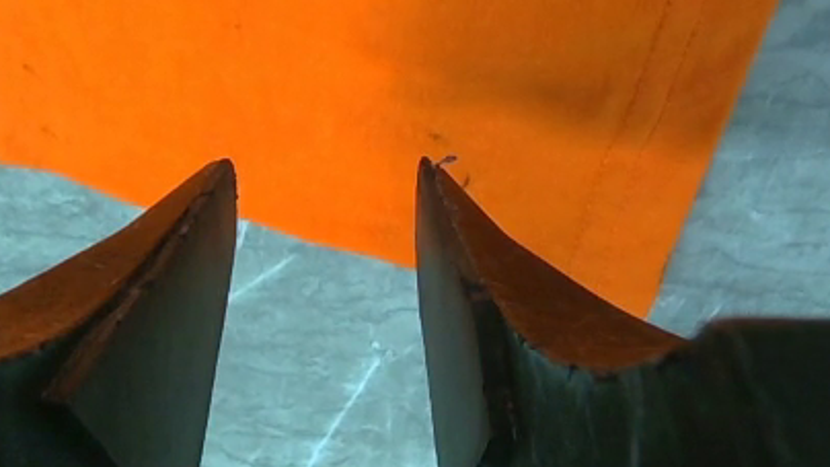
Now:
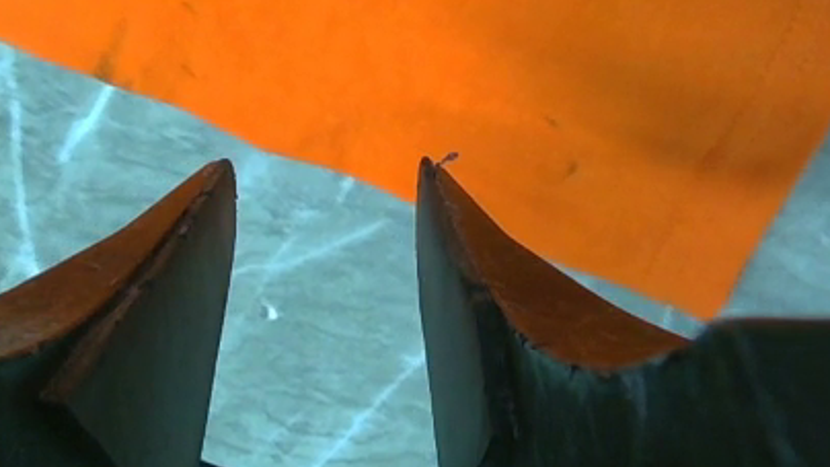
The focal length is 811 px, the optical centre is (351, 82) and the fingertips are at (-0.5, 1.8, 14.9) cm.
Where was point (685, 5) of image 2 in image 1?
out of view
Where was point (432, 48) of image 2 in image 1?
[290, 75]
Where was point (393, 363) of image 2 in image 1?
[336, 392]
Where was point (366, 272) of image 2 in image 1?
[286, 309]
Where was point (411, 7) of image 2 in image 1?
[258, 35]
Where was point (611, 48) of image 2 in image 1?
[479, 47]
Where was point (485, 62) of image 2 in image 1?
[350, 82]
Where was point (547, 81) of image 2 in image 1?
[419, 91]
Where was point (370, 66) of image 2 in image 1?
[231, 104]
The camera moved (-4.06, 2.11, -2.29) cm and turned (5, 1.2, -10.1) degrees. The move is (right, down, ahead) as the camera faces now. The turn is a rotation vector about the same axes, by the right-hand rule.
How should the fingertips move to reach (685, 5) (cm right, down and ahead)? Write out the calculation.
Match in image 1: out of view, so can't triangulate
Depth ≈ 19.3 cm
Right of the camera = (x - centre x) * depth / focal length = (685 - 351) * 19.3 / 811 = 7.9 cm
Down from the camera = (y - centre y) * depth / focal length = (5 - 82) * 19.3 / 811 = -1.8 cm
From the fingertips = (right, down, depth) - fingertips = (7.9, -1.8, 19.3) - (-0.5, 1.8, 14.9) = (8.4, -3.6, 4.4) cm
Between the fingers? no
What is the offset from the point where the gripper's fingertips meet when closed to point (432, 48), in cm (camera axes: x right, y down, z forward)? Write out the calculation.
Match in image 1: (290, 75)
Lens distortion: small
With the camera's turn undone = (290, 75) rotated by (-5, -1.2, 10.1) degrees = (269, 133)
Parallax in x = 269 - 432 = -163 px
Pixels from centre = 269 - 351 = -82 px
Depth = (focal length * move right - pixels from centre * move ahead) / parallax = (811 * (-4.06) - (-82) * (-2.29)) / (-163) = (-3292.66 - 187.78) / (-163) = -3480.44 / (-163) = 21.4 cm
Right of the camera = (x - centre x) * depth / focal length = (432 - 351) * 21.4 / 811 = 2.1 cm
Down from the camera = (y - centre y) * depth / focal length = (48 - 82) * 21.4 / 811 = -0.9 cm
From the fingertips = (right, down, depth) - fingertips = (2.1, -0.9, 21.4) - (-0.5, 1.8, 14.9) = (2.6, -2.7, 6.5) cm
Between the fingers? no
